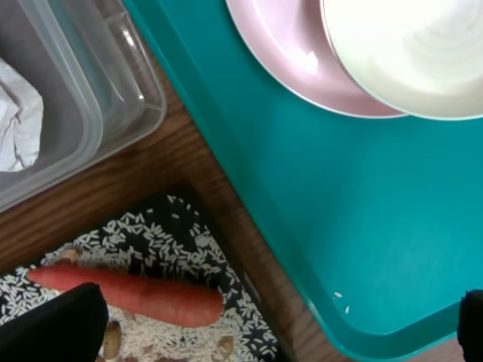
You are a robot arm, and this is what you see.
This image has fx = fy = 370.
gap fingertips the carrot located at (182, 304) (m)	0.173
